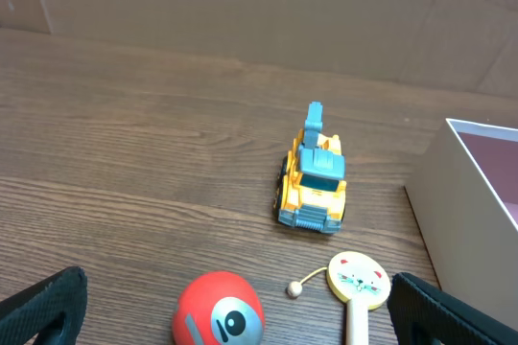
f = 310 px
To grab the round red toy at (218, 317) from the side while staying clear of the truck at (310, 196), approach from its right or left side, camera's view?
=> left
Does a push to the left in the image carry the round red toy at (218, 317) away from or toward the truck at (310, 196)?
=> away from
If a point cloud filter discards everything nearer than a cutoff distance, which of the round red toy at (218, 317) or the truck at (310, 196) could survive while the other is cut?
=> the truck
